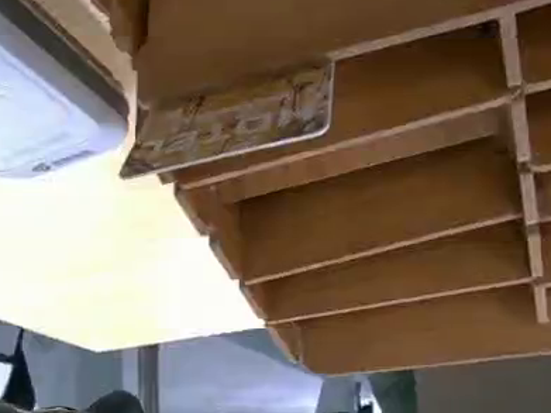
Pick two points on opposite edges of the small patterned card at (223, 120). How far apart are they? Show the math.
Actual size: about 5.3 cm
Edges: (135, 141), (333, 95)
Size in pixels = sqrt((333 - 135)^2 + (141 - 95)^2) = 203 px
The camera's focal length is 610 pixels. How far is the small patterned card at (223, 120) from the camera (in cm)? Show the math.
Depth = focal length * actual size / size in pixels = 610 * 5.3 / 203 = 15.9 cm
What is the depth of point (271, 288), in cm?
25.1
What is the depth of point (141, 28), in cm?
18.8
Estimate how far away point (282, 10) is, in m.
0.166
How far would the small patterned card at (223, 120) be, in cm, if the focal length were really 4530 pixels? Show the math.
Depth = focal length * actual size / size in pixels = 4530 * 5.3 / 203 = 118.3 cm
